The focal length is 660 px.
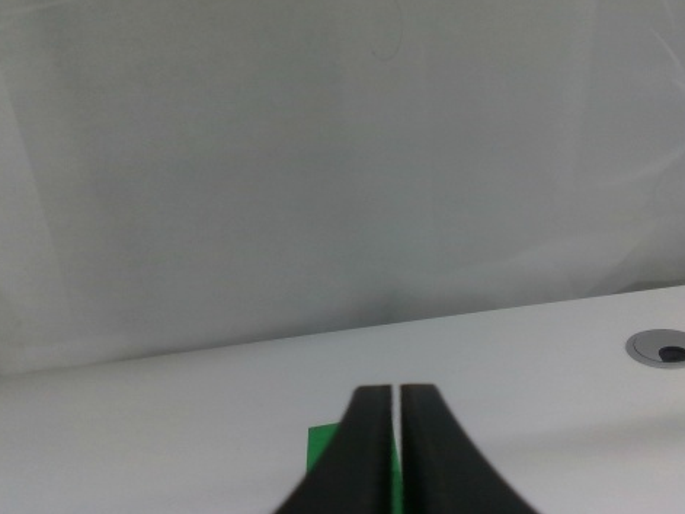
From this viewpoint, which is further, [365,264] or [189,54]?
[365,264]

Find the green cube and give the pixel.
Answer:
(320, 443)

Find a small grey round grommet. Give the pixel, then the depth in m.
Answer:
[665, 345], 0.508 m

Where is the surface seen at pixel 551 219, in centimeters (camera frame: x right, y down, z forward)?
(19.5, -3.5, 60.7)

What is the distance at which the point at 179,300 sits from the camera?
61.0 centimetres

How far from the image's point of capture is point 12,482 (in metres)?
0.484

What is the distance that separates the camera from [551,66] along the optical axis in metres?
0.551

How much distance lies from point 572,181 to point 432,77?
16.4 cm

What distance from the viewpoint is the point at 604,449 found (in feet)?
1.348

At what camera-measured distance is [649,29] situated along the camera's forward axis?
0.548 metres

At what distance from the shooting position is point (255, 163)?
56.3 cm

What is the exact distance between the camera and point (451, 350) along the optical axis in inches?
21.61

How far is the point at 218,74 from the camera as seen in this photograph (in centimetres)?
53.2

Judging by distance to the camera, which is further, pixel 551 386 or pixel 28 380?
pixel 28 380

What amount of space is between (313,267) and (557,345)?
225 mm

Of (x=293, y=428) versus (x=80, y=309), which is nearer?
(x=293, y=428)

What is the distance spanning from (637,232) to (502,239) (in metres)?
0.133

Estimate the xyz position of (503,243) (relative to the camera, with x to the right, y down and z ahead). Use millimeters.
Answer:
(152, -12, 612)

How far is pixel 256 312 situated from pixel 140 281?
108mm
